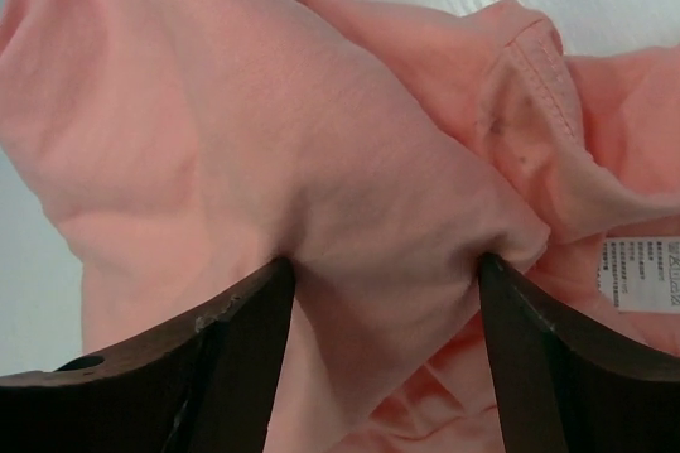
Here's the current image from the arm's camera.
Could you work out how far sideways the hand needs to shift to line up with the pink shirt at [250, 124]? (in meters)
left by 0.036
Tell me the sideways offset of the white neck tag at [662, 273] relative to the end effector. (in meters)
right by 0.087
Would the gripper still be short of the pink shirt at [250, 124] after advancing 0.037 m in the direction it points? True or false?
false
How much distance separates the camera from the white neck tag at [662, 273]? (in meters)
0.157
